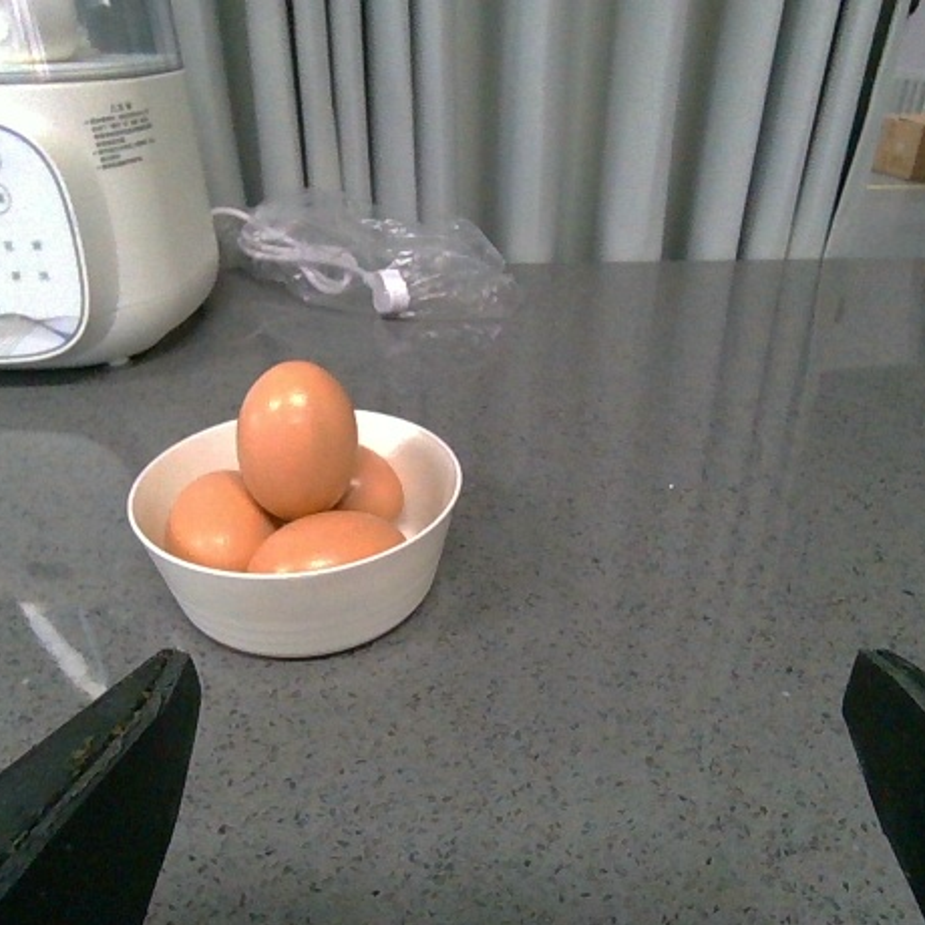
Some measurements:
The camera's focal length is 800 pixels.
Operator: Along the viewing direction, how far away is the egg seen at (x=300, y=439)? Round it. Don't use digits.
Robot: Twenty-seven centimetres.
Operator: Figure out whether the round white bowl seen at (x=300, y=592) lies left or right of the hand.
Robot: Left.
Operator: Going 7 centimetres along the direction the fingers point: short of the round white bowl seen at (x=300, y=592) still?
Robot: Yes.
